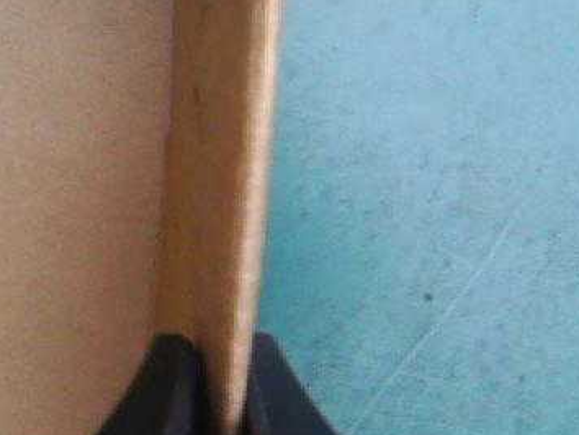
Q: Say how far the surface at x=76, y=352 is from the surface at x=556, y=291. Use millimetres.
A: About 116 millimetres
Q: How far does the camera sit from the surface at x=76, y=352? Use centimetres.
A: About 18.8 centimetres
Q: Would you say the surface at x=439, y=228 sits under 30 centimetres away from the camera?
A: Yes
